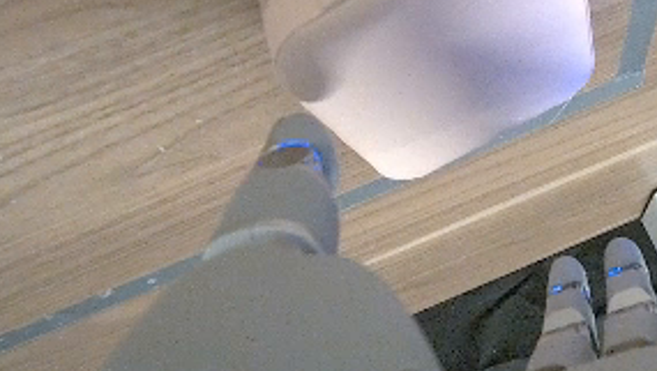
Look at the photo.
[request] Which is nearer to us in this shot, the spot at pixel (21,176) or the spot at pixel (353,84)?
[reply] spot at pixel (353,84)
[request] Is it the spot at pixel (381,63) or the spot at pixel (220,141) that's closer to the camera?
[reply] spot at pixel (381,63)
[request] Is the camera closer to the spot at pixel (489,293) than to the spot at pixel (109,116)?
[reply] no
